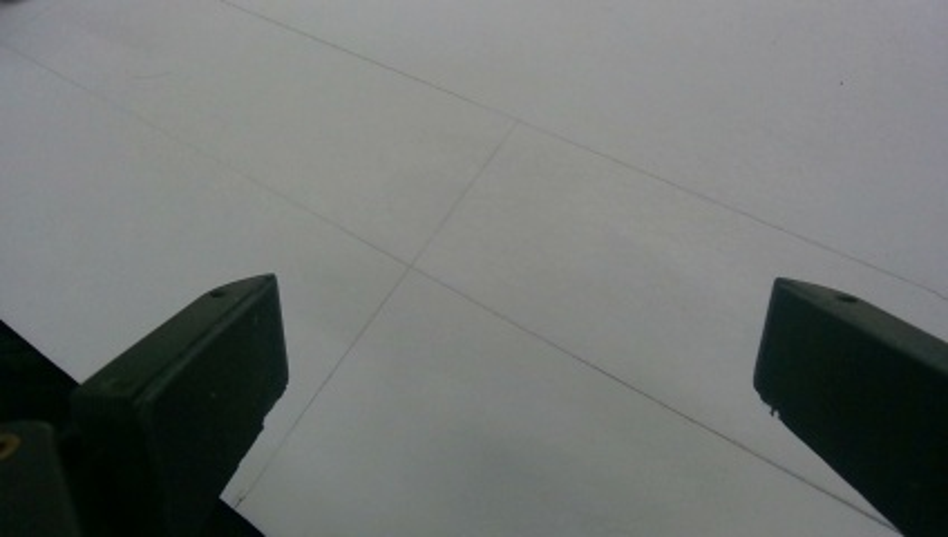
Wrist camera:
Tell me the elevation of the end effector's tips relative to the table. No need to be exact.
I'd estimate 8 cm.
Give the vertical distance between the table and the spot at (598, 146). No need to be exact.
Its height is 0 cm.
